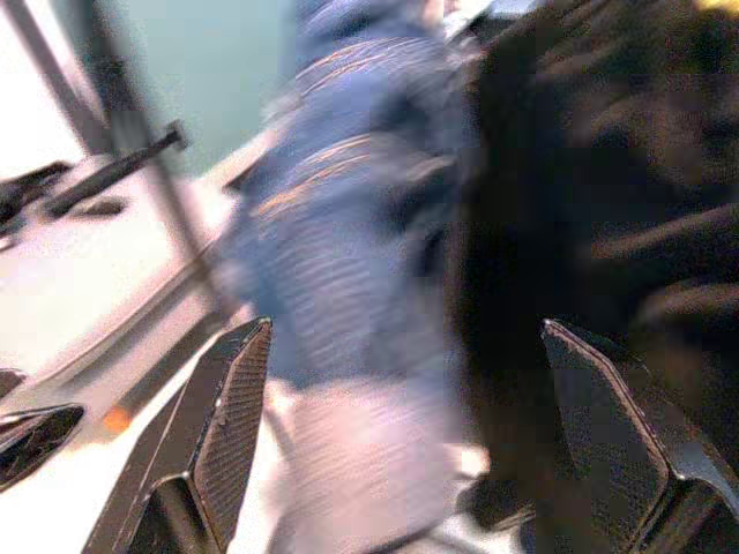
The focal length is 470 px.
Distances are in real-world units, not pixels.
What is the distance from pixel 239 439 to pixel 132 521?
0.023 meters

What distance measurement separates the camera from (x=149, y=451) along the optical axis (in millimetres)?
71

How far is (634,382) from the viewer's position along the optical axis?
0.267 ft

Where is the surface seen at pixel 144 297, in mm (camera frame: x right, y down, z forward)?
(-370, 45, 768)

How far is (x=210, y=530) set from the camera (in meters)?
0.072

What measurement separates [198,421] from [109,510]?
0.017 meters

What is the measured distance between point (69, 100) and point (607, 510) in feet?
4.033

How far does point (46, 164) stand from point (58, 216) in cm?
18.3

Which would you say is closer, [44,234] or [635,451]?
[635,451]

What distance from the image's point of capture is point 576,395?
0.098m

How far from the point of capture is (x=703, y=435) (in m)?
0.073

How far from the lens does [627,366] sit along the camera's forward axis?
8.5 cm

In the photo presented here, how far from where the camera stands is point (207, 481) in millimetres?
70

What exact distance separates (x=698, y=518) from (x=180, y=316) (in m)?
0.887

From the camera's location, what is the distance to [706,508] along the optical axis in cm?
6.6

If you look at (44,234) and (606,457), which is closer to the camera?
(606,457)

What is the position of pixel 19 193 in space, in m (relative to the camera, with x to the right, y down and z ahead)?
(-0.659, -0.144, 0.876)

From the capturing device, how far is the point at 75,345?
0.697m

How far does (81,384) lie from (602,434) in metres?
0.808

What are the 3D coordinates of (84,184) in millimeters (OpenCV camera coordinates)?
(-552, -167, 904)
